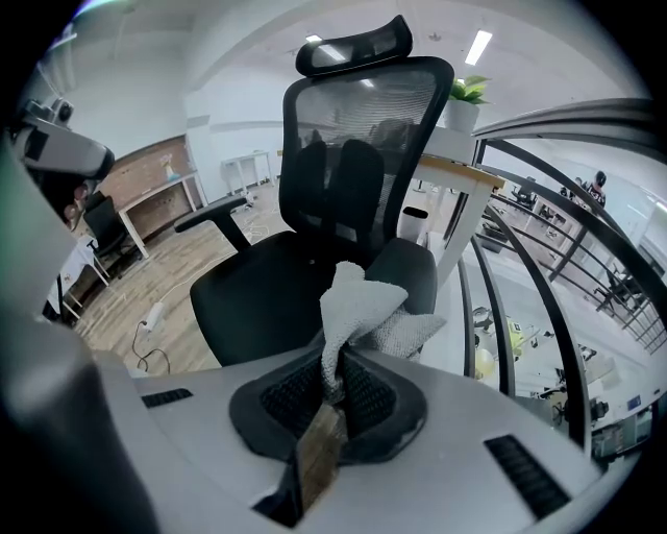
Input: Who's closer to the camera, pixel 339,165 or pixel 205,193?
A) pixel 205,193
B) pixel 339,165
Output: B)
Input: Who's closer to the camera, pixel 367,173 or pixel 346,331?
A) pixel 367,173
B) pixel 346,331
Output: B)
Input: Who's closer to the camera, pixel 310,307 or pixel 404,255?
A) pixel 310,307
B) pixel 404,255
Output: B)
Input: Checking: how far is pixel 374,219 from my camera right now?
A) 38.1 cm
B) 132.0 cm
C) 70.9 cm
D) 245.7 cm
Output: A)
